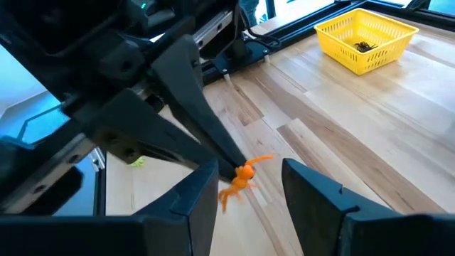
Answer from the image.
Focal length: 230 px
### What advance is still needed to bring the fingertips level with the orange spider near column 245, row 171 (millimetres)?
Approx. 6 millimetres

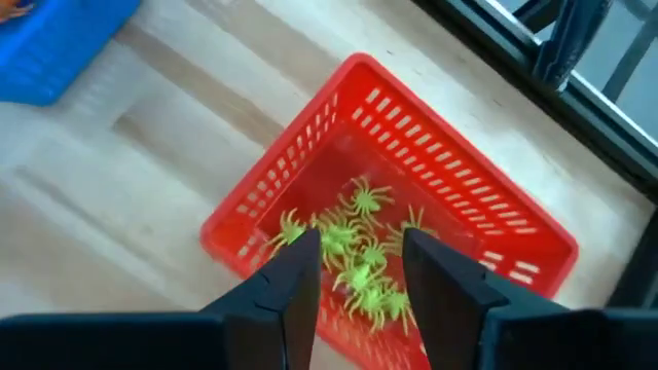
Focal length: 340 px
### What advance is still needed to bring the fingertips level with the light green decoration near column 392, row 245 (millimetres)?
Approx. 85 millimetres

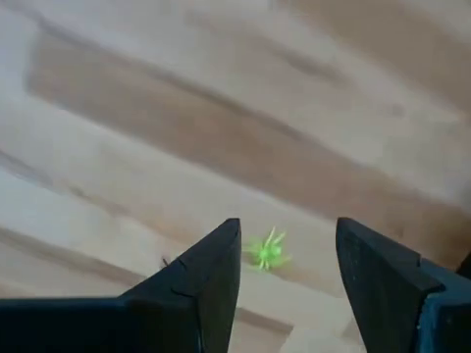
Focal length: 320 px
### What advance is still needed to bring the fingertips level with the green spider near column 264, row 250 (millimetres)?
Approx. 91 millimetres

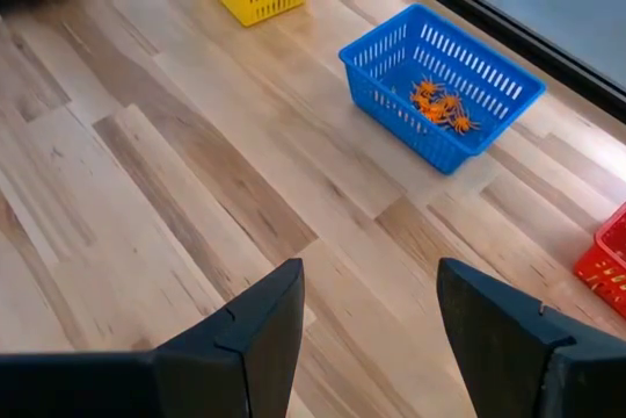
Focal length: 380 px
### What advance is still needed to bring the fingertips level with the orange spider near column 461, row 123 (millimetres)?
Approx. 280 millimetres

